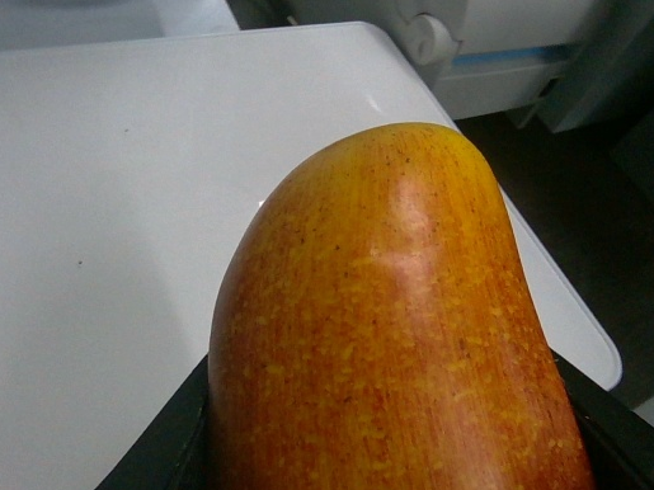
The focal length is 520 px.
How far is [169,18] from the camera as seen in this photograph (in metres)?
0.292

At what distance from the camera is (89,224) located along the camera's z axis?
0.210 metres

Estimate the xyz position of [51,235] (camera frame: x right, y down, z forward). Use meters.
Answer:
(-0.110, -0.004, 0.204)

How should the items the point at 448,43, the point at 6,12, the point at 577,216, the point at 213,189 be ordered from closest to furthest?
the point at 213,189 → the point at 6,12 → the point at 448,43 → the point at 577,216

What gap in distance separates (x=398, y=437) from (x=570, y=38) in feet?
1.416

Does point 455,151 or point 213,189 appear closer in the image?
point 455,151

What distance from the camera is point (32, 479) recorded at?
161mm

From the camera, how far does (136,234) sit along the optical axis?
21.2cm

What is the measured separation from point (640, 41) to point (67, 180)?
425 mm

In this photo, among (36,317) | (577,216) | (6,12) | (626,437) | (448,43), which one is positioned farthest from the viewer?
(577,216)

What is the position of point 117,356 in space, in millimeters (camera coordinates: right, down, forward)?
(-76, 40, 185)

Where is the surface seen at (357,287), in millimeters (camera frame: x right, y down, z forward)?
(4, 6, 67)

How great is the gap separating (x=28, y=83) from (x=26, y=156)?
0.046 meters

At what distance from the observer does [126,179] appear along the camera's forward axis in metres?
0.225

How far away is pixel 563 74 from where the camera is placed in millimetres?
501

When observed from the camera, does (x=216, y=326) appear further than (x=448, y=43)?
No

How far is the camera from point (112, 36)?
27.3 centimetres

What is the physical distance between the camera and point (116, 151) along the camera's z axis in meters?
0.232

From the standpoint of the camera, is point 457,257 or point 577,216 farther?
point 577,216

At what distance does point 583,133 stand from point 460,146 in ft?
1.454

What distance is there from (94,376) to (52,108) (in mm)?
132

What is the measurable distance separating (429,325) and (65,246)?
0.181m

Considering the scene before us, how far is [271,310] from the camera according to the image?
0.071m
